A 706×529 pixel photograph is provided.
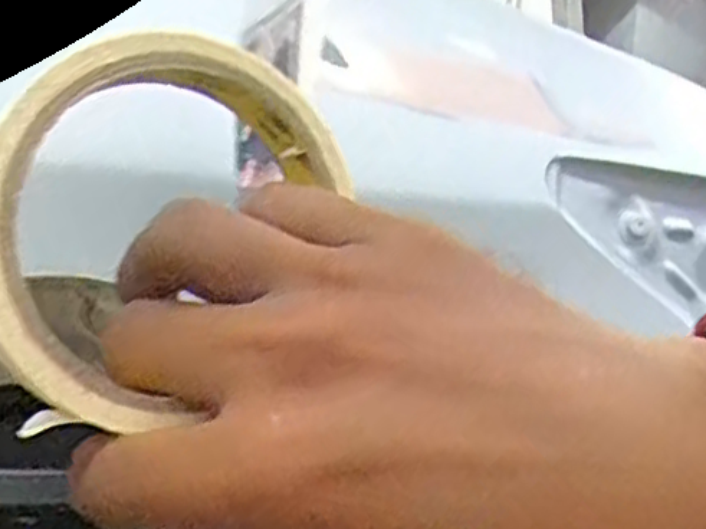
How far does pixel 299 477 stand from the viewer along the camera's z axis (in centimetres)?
17.6

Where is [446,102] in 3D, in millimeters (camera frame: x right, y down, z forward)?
(42, -73, 406)

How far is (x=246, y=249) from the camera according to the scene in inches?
8.11

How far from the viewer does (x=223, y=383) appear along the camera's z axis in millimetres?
197

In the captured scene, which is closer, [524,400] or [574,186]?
[524,400]

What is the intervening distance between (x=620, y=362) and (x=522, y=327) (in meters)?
0.023

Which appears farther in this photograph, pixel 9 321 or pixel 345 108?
pixel 345 108

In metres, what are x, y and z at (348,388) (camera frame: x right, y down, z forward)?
(-0.001, 0.025, 0.181)

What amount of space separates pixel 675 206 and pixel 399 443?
0.372 m

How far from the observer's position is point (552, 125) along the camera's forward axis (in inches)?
17.39

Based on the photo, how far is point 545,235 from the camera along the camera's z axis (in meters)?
0.440

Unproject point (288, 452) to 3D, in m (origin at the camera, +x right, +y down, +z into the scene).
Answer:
(-0.013, 0.037, 0.177)

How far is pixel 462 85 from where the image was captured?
42.3 centimetres

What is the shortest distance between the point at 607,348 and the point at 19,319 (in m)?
0.126

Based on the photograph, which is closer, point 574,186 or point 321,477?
point 321,477

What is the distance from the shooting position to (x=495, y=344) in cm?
19.5

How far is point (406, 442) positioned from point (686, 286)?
1.233ft

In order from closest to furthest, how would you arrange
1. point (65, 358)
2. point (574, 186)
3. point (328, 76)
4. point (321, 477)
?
point (321, 477)
point (65, 358)
point (328, 76)
point (574, 186)

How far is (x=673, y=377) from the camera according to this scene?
0.195 metres

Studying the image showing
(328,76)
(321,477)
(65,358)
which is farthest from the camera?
(328,76)

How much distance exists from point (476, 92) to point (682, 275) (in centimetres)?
17.3

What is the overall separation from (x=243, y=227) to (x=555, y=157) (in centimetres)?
25.5

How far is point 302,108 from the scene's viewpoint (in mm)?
227
